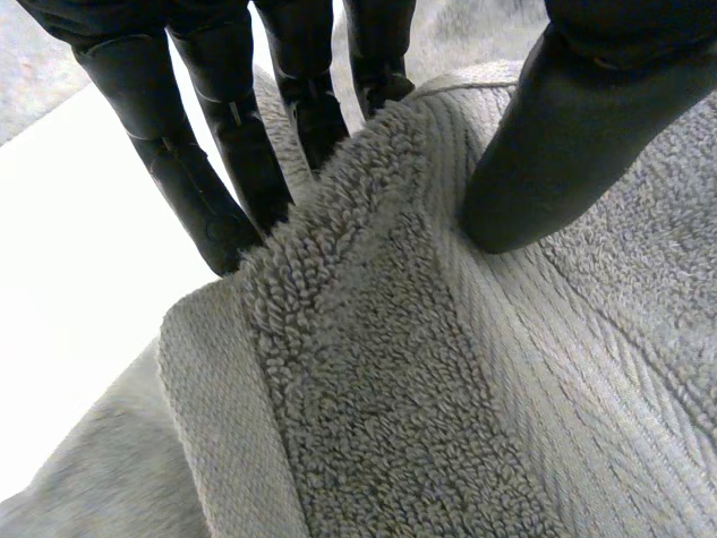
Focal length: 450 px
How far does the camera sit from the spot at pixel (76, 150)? 44.0cm
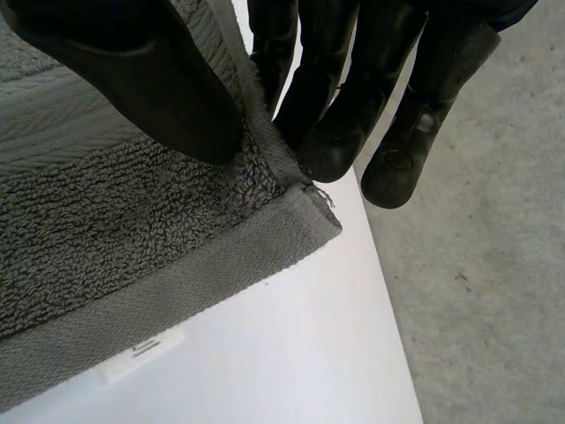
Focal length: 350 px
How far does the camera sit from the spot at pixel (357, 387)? 40.1cm
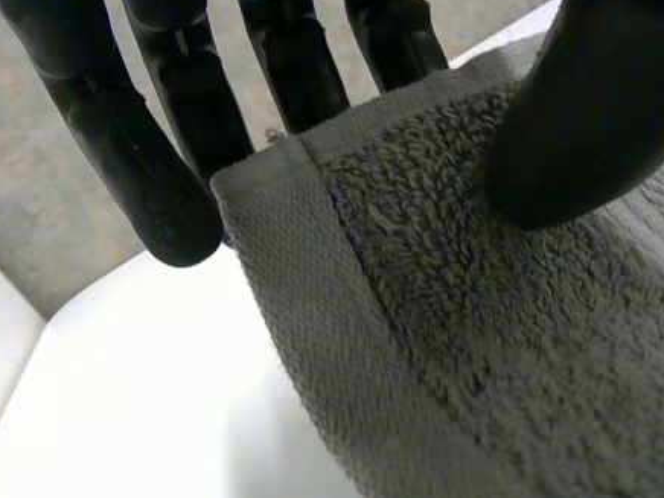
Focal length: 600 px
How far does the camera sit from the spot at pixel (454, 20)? 57.1cm
